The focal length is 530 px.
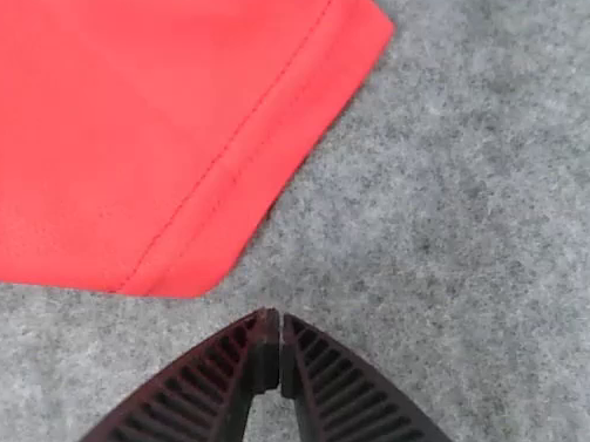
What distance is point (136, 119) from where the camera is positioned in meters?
0.134

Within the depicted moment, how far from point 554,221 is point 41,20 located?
14.3 cm

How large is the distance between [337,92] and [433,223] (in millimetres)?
44

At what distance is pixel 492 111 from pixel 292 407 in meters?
0.096

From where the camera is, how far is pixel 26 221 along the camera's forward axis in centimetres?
13.1

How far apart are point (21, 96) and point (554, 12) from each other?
0.473 feet

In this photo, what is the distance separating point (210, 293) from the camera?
0.139 meters

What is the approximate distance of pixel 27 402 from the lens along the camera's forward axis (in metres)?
0.136

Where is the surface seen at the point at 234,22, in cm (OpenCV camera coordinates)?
(-1.6, -5.3, 14.4)

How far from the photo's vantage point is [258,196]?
14.1 cm

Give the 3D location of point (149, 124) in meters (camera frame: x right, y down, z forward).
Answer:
(-0.036, -0.024, 0.134)

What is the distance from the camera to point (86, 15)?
0.137 meters

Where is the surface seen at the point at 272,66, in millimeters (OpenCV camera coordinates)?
(-6, -41, 143)

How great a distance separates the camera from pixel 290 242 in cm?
14.1

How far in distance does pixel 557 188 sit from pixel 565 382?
5.2 cm

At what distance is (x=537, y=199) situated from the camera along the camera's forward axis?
0.142m

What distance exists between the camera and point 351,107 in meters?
0.146

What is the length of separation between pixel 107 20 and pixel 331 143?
64 millimetres
